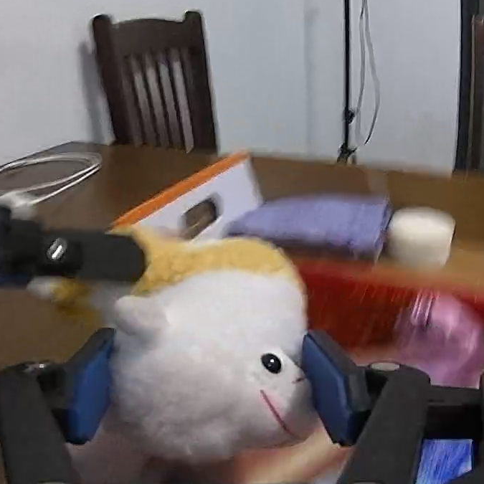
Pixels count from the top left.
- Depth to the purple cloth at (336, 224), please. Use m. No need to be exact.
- 0.46 metres
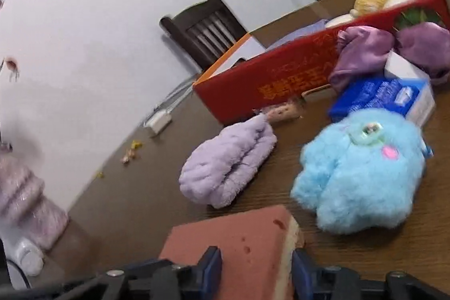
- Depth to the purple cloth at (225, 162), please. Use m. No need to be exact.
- 0.25 metres
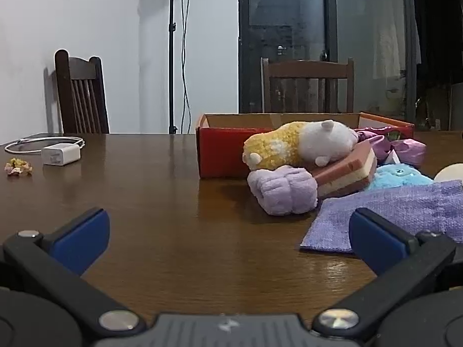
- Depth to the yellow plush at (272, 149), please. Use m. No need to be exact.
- 0.44 metres
